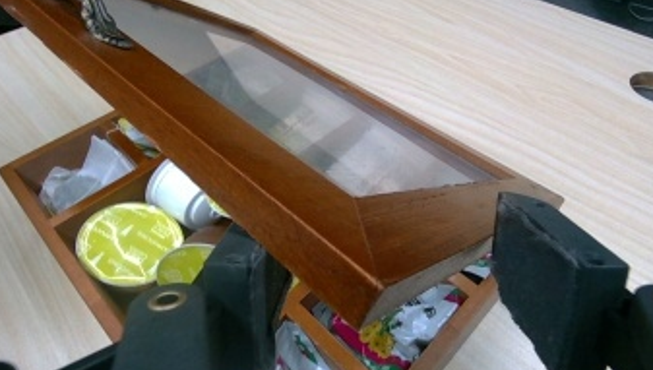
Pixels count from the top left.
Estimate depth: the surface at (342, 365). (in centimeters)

17.2 centimeters

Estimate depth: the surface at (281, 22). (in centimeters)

46.6 centimeters

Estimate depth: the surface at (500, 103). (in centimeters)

35.7 centimeters

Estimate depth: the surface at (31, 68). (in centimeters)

43.2 centimeters

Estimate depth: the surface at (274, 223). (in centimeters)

7.1 centimeters

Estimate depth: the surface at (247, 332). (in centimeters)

7.2 centimeters

